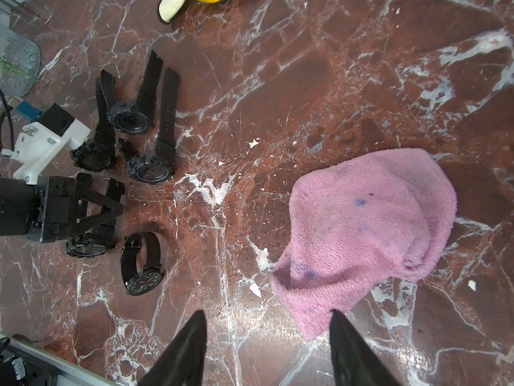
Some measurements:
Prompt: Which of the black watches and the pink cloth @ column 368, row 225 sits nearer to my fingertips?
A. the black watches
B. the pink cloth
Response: B.

